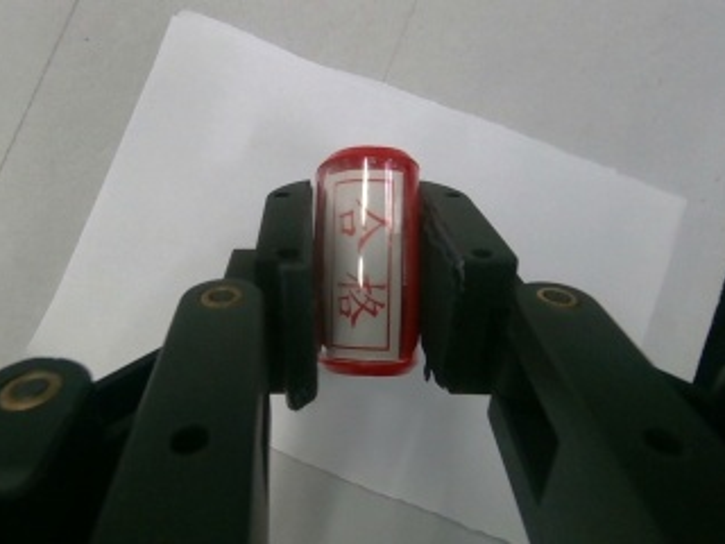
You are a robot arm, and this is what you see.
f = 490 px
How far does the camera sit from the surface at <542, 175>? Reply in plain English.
About 14.1 cm.
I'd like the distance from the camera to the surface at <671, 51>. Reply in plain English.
Maybe 14.9 cm.
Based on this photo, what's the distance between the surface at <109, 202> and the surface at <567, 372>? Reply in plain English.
My estimate is 12.1 cm.
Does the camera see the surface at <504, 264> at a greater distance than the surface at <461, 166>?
No
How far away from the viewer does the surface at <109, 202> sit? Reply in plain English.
13.1 cm or so.
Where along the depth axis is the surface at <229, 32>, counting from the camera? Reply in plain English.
It's 13.7 cm away.
